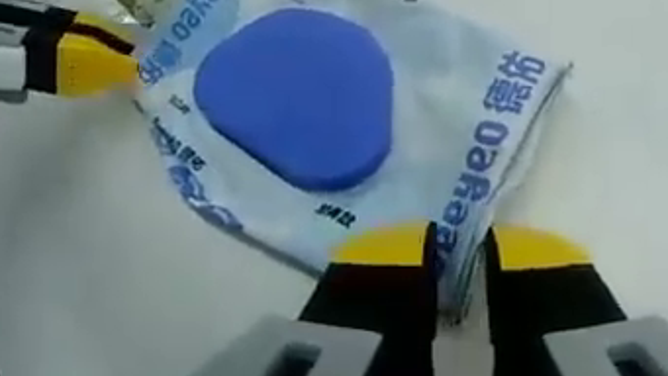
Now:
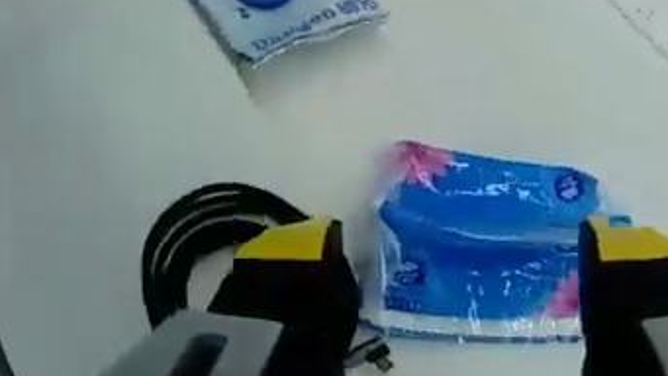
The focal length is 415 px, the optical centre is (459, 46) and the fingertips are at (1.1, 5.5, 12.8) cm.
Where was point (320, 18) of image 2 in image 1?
[484, 152]
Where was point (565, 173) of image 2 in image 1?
out of view
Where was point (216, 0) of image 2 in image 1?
[274, 216]
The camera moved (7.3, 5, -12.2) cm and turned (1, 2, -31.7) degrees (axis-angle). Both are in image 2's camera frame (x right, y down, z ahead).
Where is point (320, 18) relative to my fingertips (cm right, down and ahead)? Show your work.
In image 1: (484, 152)
Lens distortion: small
Corrected for the turn = (484, 152) rotated by (-1, -2, 31.7) degrees = (409, 153)
Parallax in y = 153 - 18 = 135 px
Pixels from centre = 153 - 46 = 107 px
Depth = (focal length * move down - pixels from centre * move ahead) / parallax = (415 * 5 - 107 * (-12.2)) / 135 = (2075 - (-1305.4)) / 135 = 3380.4 / 135 = 25.0 cm
Right of the camera ~ -8.8 cm
Down from the camera ~ -1.7 cm
Offset = (right, down, depth) - fingertips = (-8.8, -1.7, 25.0) - (1.1, 5.5, 12.8) = (-9.9, -7.2, 12.2) cm
If I closed now, would that point be between the fingertips? no
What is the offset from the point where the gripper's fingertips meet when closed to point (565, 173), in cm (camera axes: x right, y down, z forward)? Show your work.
In image 1: out of view, so can't triangulate
Estimated depth ~ 23.6 cm
Right of the camera ~ 6.4 cm
Down from the camera ~ 7.7 cm
Offset = (right, down, depth) - fingertips = (6.4, 7.7, 23.6) - (1.1, 5.5, 12.8) = (5.3, 2.2, 10.8) cm
If I closed now, would that point be between the fingertips? no
